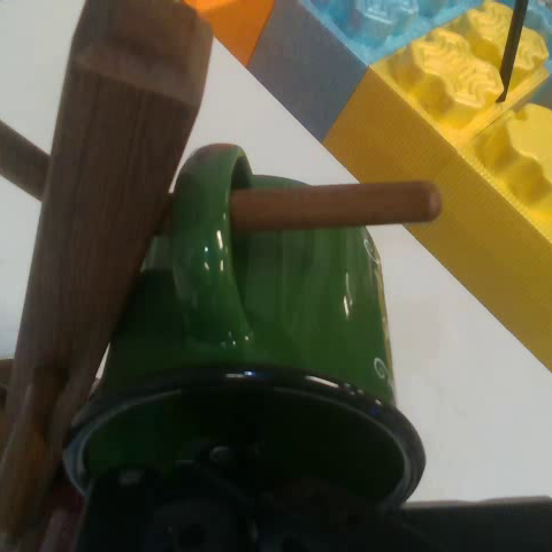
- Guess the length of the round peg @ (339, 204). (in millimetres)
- roughly 44 millimetres
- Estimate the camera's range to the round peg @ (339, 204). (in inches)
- roughly 5.7 inches
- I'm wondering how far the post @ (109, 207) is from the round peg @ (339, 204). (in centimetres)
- roughly 4.7 centimetres
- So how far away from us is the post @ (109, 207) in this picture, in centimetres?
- roughly 13.9 centimetres
